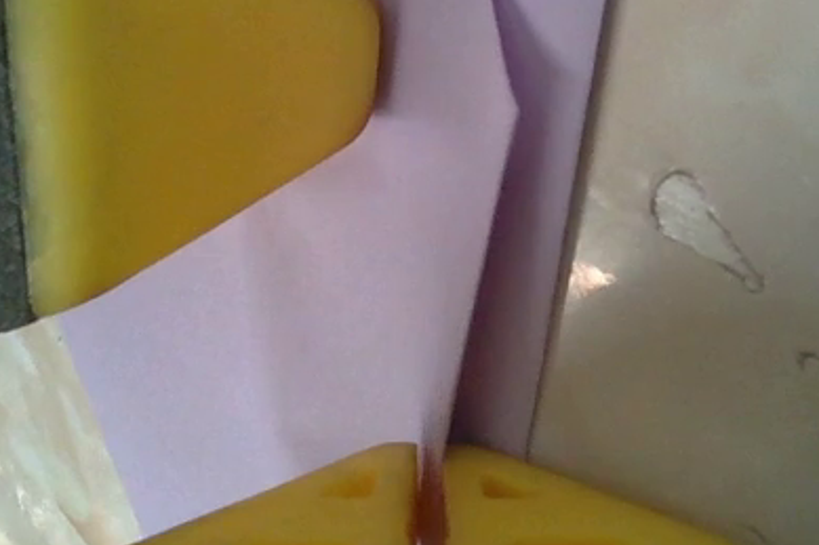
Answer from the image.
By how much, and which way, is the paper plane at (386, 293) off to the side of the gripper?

Left by 5 millimetres.

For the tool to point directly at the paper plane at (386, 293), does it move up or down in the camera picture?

Up.

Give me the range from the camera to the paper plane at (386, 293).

96 millimetres.

